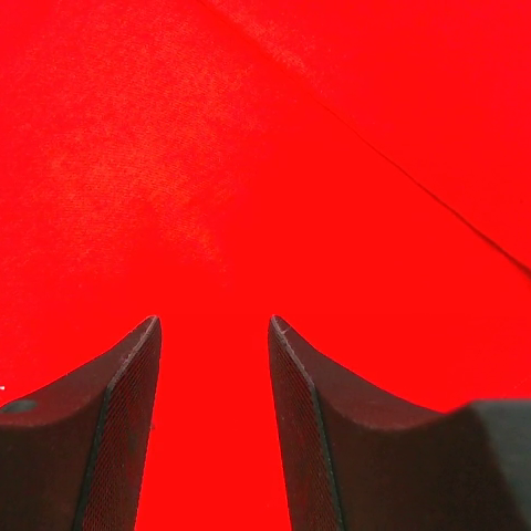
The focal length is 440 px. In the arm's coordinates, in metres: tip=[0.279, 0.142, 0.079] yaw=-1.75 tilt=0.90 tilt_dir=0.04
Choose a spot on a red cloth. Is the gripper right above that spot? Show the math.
Red cloth: pixel (85, 168)
Spot straight below the gripper: (251, 310)
Gap right in the picture ≈ -0.091 m
Gap up in the picture ≈ 0.075 m
Picture right, in the arm's axes = (cos(yaw), sin(yaw)) = (cos(-1.75), sin(-1.75)) = (-0.178, -0.984)
Picture up, in the arm's axes = (-sin(yaw), cos(yaw)) = (0.984, -0.178)
Move = gap right × picture right + gap up × picture up = -0.091 × (-0.178, -0.984) + 0.075 × (0.984, -0.178) = (0.090, 0.076) m
Goal = tip + move = (0.279, 0.142) + (0.090, 0.076) = (0.369, 0.218) m
Length of the move = √(0.090² + 0.076²) = 0.118 m
Lined up (within 0.02 m)? 0.118 ≥ 0.02, so no
